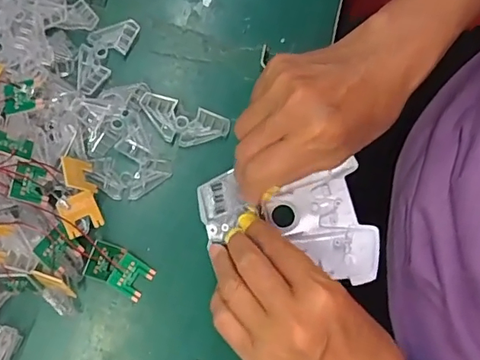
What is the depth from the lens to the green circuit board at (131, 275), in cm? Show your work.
Edge pixels: (112, 256), (150, 282)
Real size parallel to the image plane ~ 3.2 cm
Apparent size = sqrt((150 - 112)**2 + (282 - 256)**2) = 46 px
Focal length ~ 480 px
Distance = focal length * real size / apparent size = 480 * 3.2 / 46 = 33.4 cm
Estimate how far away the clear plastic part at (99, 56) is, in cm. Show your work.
Edge pixels: (133, 19), (79, 92)
Real size parallel to the image plane ~ 6.9 cm
Apparent size = sqrt((133 - 79)**2 + (92 - 19)**2) = 91 px
Distance = focal length * real size / apparent size = 480 * 6.9 / 91 = 36.4 cm
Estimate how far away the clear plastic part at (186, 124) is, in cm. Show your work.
Edge pixels: (138, 103), (229, 134)
Real size parallel to the image plane ~ 7.1 cm
Apparent size = sqrt((229 - 138)**2 + (134 - 103)**2) = 96 px
Distance = focal length * real size / apparent size = 480 * 7.1 / 96 = 35.5 cm
